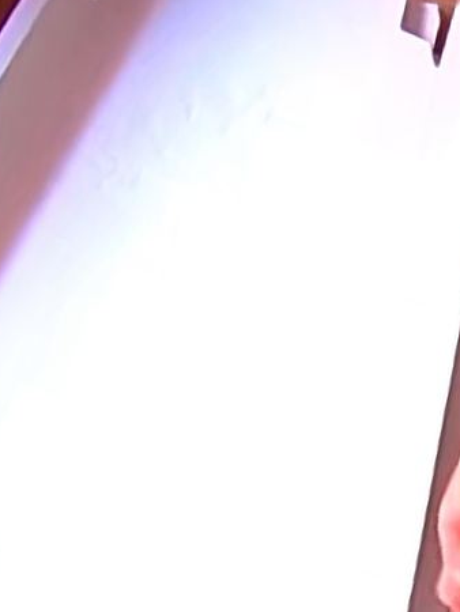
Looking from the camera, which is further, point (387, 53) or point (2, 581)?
point (387, 53)

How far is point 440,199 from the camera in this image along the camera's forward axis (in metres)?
0.585

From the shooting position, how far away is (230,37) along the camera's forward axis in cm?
61.0

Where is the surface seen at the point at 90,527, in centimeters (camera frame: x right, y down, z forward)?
(-7.7, 12.2, 55.7)

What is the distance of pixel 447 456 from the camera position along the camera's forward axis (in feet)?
1.890

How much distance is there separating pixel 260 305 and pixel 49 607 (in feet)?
0.668

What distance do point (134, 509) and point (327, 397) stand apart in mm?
129

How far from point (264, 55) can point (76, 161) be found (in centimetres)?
13.7

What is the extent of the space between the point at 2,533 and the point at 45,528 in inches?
0.91

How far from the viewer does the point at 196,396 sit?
0.580 m

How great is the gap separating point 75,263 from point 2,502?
0.140m

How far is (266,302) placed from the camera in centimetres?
59.2

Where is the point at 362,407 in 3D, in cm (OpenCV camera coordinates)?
(7.9, 6.0, 57.7)

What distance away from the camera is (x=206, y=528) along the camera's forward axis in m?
0.559

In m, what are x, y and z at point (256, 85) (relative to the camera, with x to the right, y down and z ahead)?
(0.017, -0.140, 0.599)

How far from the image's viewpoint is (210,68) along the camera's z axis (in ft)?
1.978

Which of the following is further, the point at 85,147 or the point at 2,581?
the point at 85,147

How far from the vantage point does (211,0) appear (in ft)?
2.112

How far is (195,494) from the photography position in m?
0.565

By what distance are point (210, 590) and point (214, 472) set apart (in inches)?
2.54
